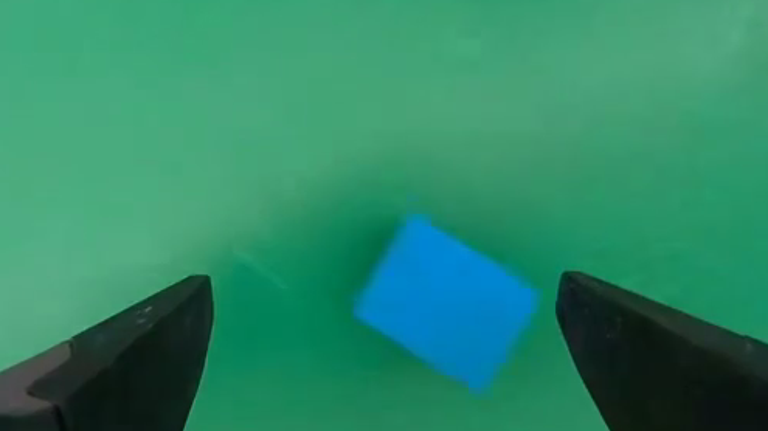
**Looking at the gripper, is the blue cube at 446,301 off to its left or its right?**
Right!

